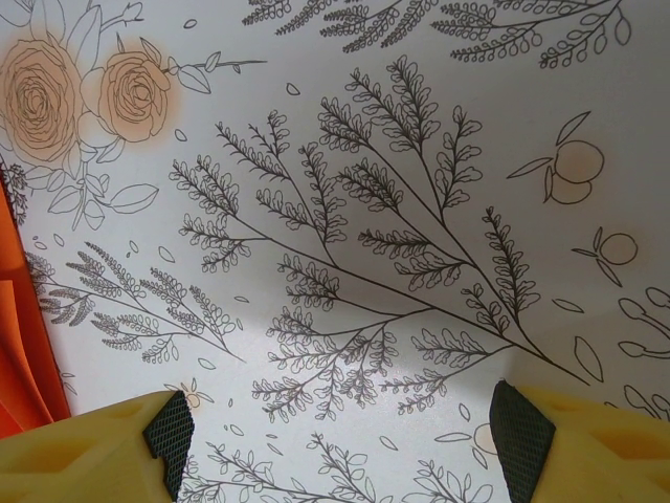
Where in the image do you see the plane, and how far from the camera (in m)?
(16, 346), 0.150 m

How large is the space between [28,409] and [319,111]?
0.522 feet

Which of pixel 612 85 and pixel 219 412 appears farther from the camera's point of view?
pixel 219 412

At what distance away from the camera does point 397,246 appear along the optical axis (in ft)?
0.336

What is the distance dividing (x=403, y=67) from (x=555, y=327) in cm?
6.9

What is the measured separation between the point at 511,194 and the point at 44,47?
14.8 cm

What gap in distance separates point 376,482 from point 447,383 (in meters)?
0.039

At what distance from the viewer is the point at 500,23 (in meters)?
0.086

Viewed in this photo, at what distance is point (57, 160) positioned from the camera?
0.449ft

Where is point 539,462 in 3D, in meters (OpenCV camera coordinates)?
(0.037, 0.039, 0.074)

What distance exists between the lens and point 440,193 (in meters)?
0.097

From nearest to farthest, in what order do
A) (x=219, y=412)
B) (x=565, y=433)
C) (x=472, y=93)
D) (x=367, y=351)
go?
(x=565, y=433), (x=472, y=93), (x=367, y=351), (x=219, y=412)

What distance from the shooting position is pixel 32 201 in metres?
0.144

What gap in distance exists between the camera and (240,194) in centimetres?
11.5

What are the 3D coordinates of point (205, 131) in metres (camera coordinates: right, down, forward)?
(-0.037, -0.034, 0.115)

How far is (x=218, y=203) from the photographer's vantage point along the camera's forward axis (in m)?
0.118

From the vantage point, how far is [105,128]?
127 millimetres

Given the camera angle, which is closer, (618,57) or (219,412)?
(618,57)
